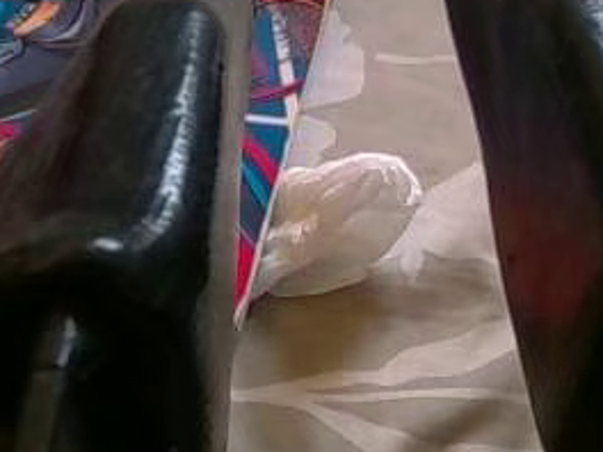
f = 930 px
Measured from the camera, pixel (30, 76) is 314 millimetres away.
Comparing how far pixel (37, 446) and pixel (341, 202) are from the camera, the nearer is pixel (37, 446).
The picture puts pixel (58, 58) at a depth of 319 millimetres.
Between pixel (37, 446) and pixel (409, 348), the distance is 223 millimetres.
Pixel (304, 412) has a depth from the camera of 279 millimetres.
